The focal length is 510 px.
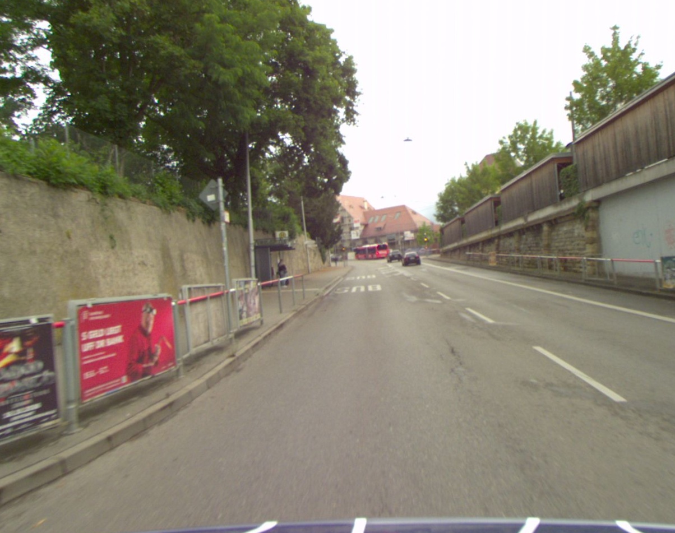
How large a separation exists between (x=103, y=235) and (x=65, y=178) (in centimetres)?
168

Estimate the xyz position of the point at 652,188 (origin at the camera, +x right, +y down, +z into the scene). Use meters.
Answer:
(10.86, -2.66, 16.99)

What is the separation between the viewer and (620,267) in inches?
783

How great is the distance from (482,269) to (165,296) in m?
22.9

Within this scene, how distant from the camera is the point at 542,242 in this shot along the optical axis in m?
27.2

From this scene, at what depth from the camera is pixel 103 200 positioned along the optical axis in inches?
521

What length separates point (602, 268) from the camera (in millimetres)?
21361

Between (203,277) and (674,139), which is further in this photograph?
(203,277)

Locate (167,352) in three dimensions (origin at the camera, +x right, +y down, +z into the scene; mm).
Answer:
(-2022, 1033, 6250)

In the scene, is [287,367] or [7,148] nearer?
[287,367]

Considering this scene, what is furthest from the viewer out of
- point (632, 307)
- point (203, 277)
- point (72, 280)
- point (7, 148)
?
point (203, 277)

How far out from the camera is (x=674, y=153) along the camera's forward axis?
15404 millimetres

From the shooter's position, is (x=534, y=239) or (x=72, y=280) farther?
(x=534, y=239)

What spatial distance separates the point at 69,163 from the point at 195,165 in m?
19.0

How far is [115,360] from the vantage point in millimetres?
5234

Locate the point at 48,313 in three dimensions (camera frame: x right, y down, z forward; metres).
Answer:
(-5.60, 0.92, 10.25)

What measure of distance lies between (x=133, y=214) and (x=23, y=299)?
5.57m

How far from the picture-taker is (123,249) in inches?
543

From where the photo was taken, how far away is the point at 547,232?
27007 millimetres

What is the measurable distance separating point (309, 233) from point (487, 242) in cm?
2594

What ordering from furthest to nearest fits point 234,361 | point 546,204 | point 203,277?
point 546,204 > point 203,277 > point 234,361

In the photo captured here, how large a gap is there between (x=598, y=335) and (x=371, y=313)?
6.60m

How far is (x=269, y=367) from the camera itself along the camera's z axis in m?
8.20
